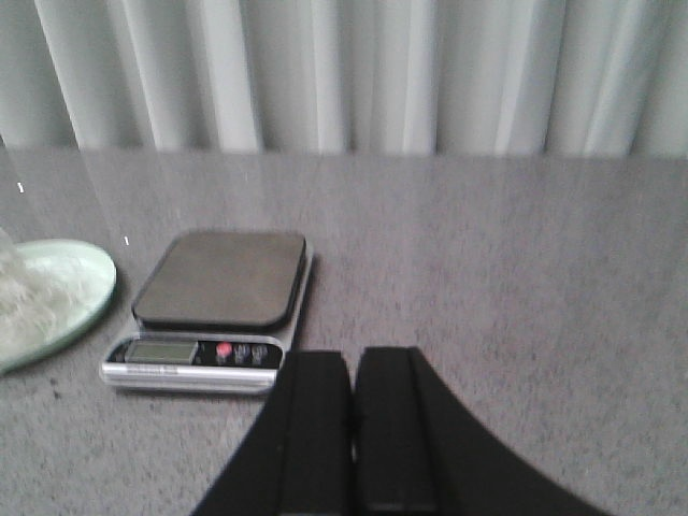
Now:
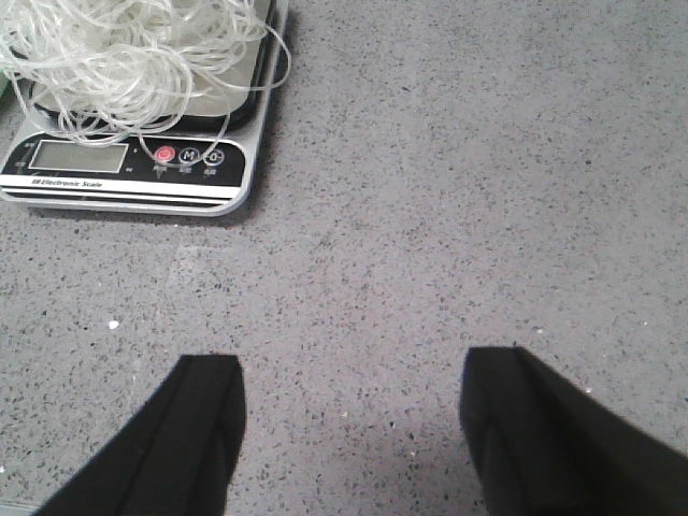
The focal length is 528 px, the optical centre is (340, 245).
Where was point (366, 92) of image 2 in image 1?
[368, 308]
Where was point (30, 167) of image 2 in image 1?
[126, 358]
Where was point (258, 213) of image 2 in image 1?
hidden
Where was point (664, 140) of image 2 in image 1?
[589, 341]
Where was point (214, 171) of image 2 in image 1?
[259, 360]
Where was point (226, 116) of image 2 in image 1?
[270, 322]
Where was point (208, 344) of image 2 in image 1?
hidden
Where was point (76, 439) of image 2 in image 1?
out of view
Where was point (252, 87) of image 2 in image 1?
[288, 303]
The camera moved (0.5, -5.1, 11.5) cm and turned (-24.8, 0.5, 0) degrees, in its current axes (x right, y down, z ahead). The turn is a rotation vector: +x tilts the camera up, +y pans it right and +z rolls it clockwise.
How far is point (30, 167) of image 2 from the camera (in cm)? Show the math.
Match in image 1: (126, 358)
Lens distortion: small
Corrected for the turn = (126, 358) rotated by (24.8, -0.5, 0) degrees = (120, 126)
Parallax in x = 120 - 30 = 90 px
Pixels from centre = 120 - 340 = -220 px
Depth = (focal length · move right - pixels from centre · move ahead) / parallax = (528 · 0.5 - (-220) · 11.5) / 90 = (264 - (-2530)) / 90 = 2794 / 90 = 31.0 cm
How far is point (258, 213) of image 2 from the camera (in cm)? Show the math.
Match in image 1: hidden, so can't triangulate
Estimated depth ≈ 31.5 cm
